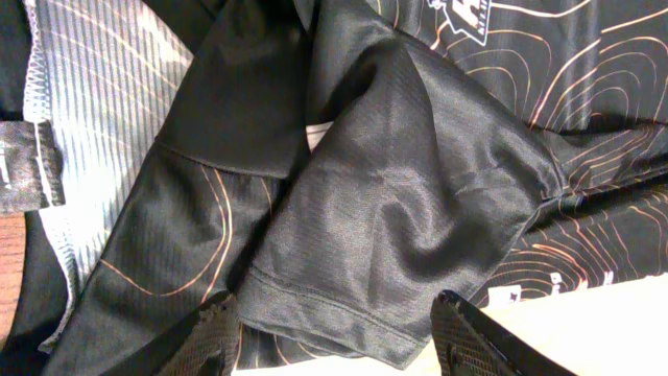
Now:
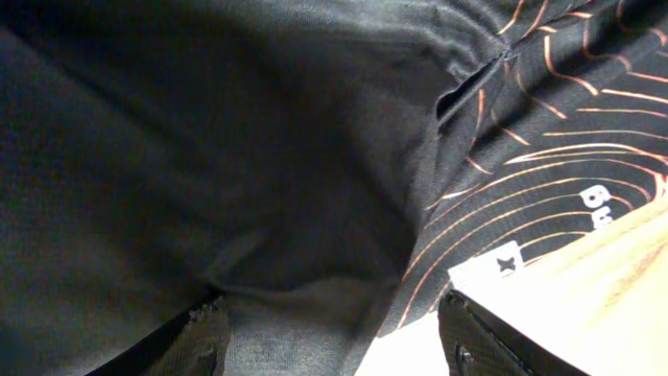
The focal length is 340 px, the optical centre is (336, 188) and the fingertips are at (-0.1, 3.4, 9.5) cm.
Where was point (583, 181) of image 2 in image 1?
[553, 268]
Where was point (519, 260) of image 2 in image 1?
[518, 296]
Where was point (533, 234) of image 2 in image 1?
[527, 285]
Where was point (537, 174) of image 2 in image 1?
[537, 256]
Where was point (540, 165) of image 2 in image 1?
[540, 252]
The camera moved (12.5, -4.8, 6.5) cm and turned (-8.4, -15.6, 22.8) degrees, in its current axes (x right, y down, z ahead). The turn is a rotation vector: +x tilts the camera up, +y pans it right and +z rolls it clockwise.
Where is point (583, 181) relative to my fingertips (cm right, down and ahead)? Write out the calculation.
In image 1: (553, 268)
Lens distortion: small
Corrected for the turn = (553, 268) rotated by (8.4, 15.6, -22.8) degrees = (720, 98)
Parallax in x = 720 - 583 = 137 px
Pixels from centre = 720 - 336 = 384 px
Depth = (focal length * move right - pixels from centre * move ahead) / parallax = (340 * 12.5 - 384 * 6.5) / 137 = (4250 - 2496) / 137 = 1754 / 137 = 12.8 cm
Right of the camera = (x - centre x) * depth / focal length = (583 - 336) * 12.8 / 340 = 9.3 cm
Down from the camera = (y - centre y) * depth / focal length = (181 - 188) * 12.8 / 340 = -0.3 cm
From the fingertips = (right, down, depth) - fingertips = (9.3, -0.3, 12.8) - (-0.1, 3.4, 9.5) = (9.4, -3.7, 3.3) cm
Is that point where the fingertips would close? no
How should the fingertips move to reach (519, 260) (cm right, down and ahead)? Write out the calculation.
In image 1: (518, 296)
Lens distortion: small
Corrected for the turn = (518, 296) rotated by (8.4, 15.6, -22.8) degrees = (679, 148)
Parallax in x = 679 - 519 = 160 px
Pixels from centre = 679 - 336 = 343 px
Depth = (focal length * move right - pixels from centre * move ahead) / parallax = (340 * 12.5 - 343 * 6.5) / 160 = (4250 - 2229.5) / 160 = 2020.5 / 160 = 12.6 cm
Right of the camera = (x - centre x) * depth / focal length = (519 - 336) * 12.6 / 340 = 6.8 cm
Down from the camera = (y - centre y) * depth / focal length = (260 - 188) * 12.6 / 340 = 2.7 cm
From the fingertips = (right, down, depth) - fingertips = (6.8, 2.7, 12.6) - (-0.1, 3.4, 9.5) = (6.9, -0.7, 3.1) cm
Is that point where the fingertips would close? no
